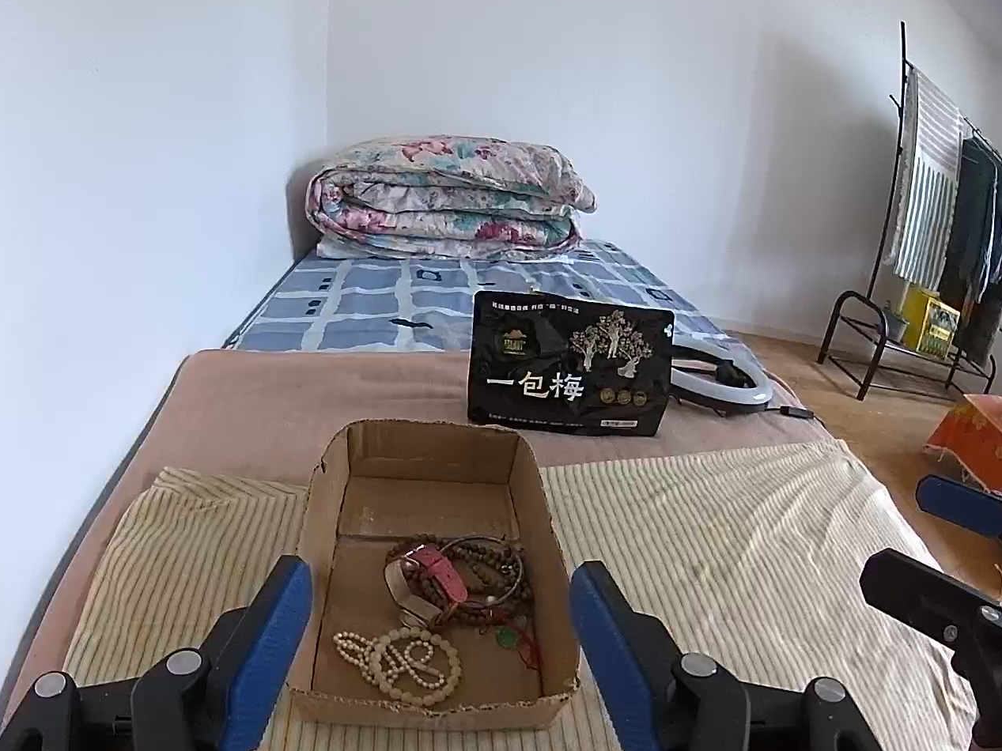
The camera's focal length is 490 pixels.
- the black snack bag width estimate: 0.151m.
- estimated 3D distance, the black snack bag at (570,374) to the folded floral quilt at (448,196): 0.807m.
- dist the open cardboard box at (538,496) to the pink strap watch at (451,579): 0.109m.
